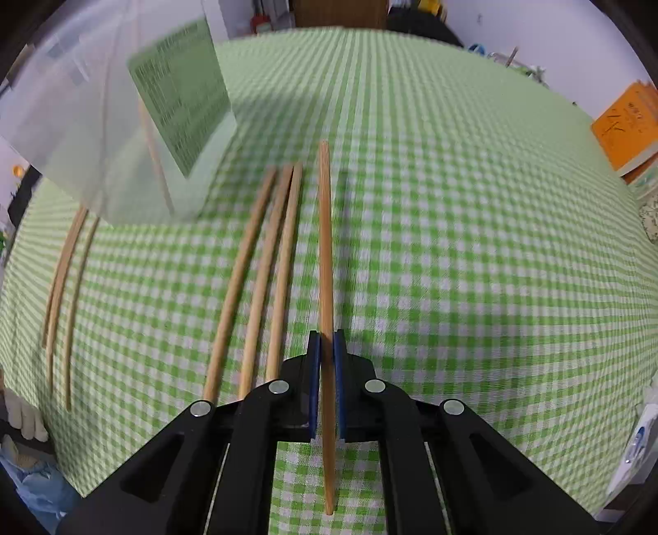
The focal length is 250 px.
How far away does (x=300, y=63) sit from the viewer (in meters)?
0.310

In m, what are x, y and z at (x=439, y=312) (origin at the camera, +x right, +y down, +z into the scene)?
(0.080, 0.028, 0.167)

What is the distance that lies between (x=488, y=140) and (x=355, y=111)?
165 mm

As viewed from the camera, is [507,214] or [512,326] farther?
[507,214]

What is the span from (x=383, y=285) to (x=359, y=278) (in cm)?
1.8

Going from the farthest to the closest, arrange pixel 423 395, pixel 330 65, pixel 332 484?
pixel 330 65 → pixel 423 395 → pixel 332 484

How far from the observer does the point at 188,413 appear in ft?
0.213

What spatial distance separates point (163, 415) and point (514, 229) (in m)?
0.341

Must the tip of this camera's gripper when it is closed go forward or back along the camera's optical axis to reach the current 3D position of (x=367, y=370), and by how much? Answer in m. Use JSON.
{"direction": "back", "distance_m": 0.033}

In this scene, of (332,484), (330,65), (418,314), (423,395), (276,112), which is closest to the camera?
(332,484)

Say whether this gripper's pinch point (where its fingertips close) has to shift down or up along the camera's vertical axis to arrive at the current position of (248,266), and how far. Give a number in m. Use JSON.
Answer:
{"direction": "up", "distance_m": 0.041}

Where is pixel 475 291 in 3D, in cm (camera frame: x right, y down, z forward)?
(11.3, 1.4, 17.0)

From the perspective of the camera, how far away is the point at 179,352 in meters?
0.164

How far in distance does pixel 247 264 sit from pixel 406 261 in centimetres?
11.8

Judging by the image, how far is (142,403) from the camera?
147mm

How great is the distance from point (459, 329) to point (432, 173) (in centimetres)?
14.1

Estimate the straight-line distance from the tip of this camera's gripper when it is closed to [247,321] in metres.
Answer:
0.071

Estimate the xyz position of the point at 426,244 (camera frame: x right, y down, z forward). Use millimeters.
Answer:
(76, -22, 185)

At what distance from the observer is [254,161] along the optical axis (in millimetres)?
225

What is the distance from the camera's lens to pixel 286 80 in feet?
0.939

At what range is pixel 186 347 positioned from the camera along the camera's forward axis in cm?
16.5

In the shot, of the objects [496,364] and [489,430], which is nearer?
[489,430]

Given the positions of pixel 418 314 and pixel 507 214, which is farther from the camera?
pixel 507 214

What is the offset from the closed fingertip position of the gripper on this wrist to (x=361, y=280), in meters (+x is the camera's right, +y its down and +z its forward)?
(0.023, -0.031, 0.049)

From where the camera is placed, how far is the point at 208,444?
5.7cm

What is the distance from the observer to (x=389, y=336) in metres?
0.163

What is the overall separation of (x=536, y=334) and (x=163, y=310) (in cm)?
31.1
